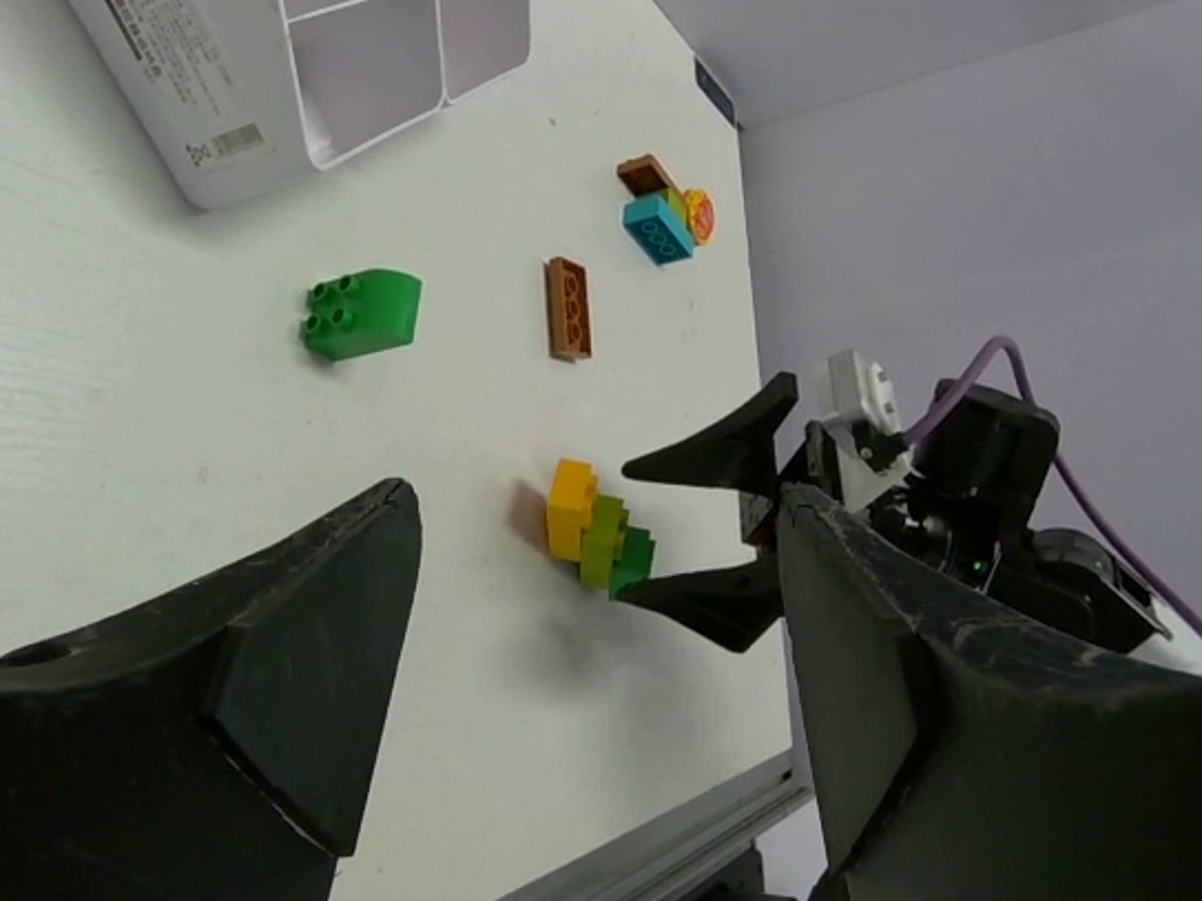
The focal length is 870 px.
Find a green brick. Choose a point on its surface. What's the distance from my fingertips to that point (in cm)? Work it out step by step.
Where the fingertips would meet: at (596, 502), depth: about 14.9 cm
Green brick: at (361, 313), depth: about 37.8 cm
Forward = object depth - fingertip depth = 37.8 - 14.9 = 22.9 cm
Right of the fingertips: about -11.0 cm
Down from the fingertips: about -5.7 cm
Total distance = sqrt(forward^2 + right^2 + down^2) = sqrt(22.9^2 + (-11.0)^2 + (-5.7)^2) = 26.0 cm
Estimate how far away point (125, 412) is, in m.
0.310
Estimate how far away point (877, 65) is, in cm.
94.1
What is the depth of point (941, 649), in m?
0.077
